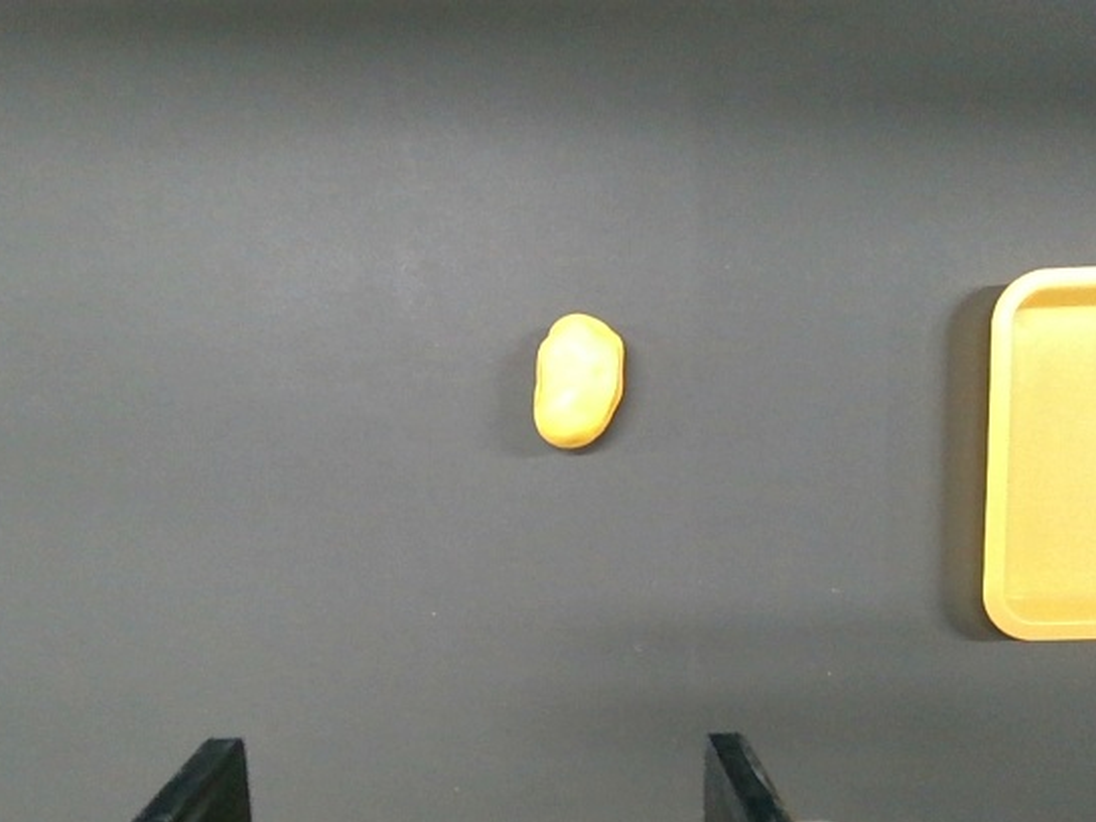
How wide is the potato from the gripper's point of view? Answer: 6.3 cm
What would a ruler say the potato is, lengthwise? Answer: 9.3 cm
